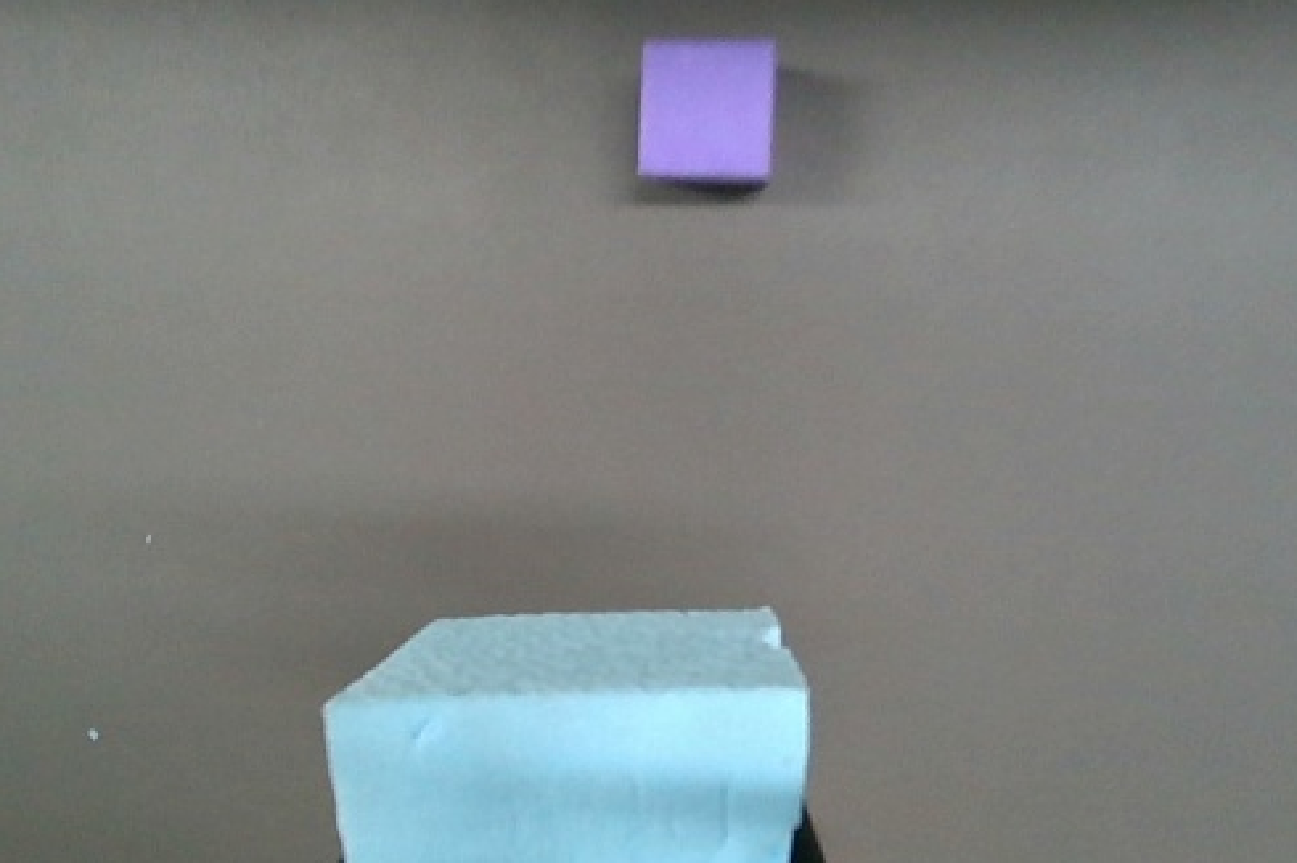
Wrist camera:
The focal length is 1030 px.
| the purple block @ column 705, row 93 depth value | 19.0 in. |
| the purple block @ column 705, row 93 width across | 2.4 in. |
